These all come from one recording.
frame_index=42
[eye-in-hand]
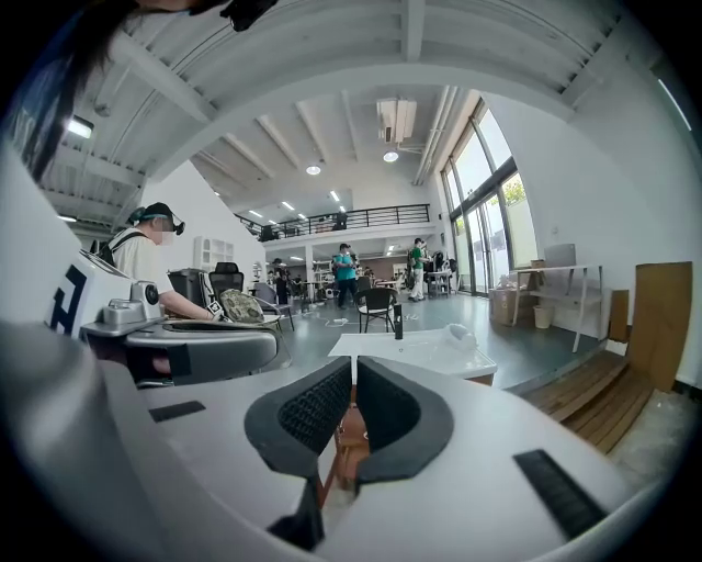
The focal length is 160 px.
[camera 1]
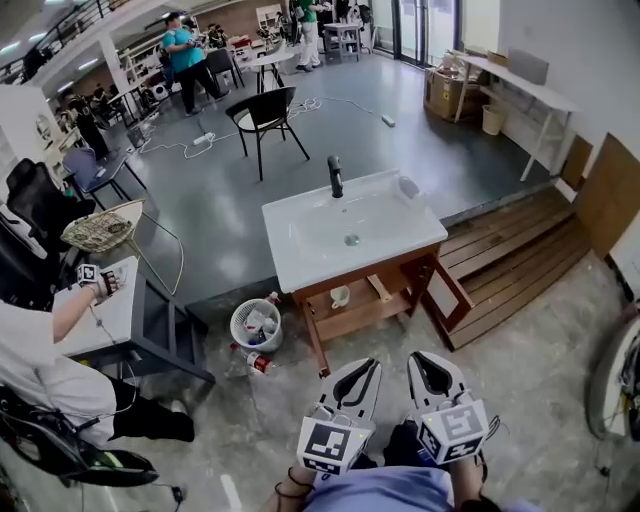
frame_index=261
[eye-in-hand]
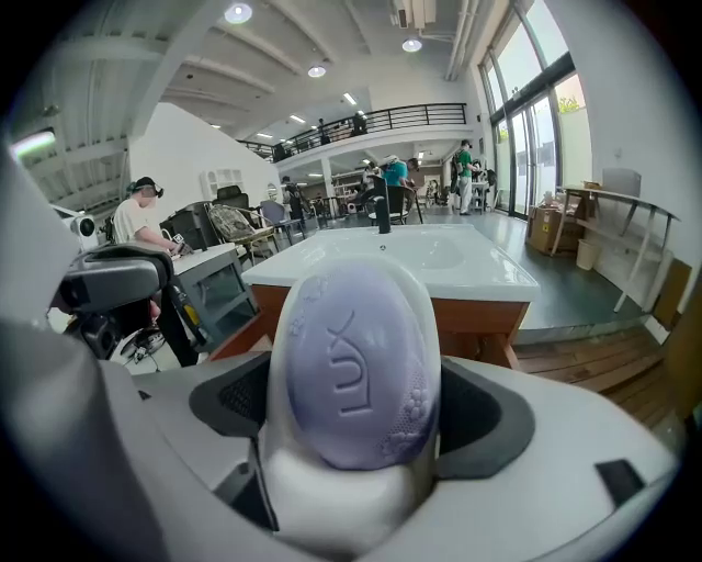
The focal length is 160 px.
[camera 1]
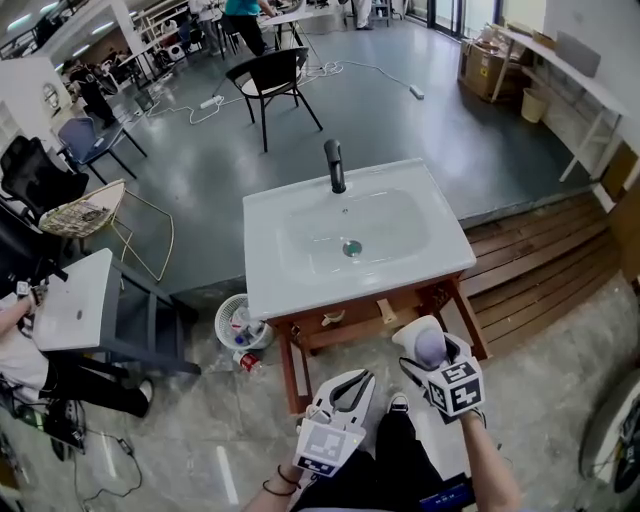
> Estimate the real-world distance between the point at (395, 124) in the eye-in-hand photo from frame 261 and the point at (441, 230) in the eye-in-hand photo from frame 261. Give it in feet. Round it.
Roughly 21 feet.
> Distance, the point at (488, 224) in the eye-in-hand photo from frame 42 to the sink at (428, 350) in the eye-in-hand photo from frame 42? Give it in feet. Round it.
Approximately 13 feet.
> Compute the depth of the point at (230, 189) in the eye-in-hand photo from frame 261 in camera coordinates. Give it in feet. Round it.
Its depth is about 6 feet.
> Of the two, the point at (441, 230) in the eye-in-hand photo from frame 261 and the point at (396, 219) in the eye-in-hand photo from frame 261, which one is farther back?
The point at (396, 219) in the eye-in-hand photo from frame 261 is more distant.
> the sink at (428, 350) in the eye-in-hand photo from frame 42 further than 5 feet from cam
nope
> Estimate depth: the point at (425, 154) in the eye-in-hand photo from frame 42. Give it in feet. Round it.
I'd say 15 feet.
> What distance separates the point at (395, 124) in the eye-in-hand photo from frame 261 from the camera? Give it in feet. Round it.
Looks like 14 feet.
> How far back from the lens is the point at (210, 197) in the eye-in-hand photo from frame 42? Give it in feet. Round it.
Estimated at 10 feet.
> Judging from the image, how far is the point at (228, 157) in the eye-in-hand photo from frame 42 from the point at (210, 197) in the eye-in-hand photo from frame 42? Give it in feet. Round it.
Close to 11 feet.
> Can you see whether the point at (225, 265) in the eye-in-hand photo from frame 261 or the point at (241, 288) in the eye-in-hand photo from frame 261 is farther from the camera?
I'd go with the point at (241, 288) in the eye-in-hand photo from frame 261.
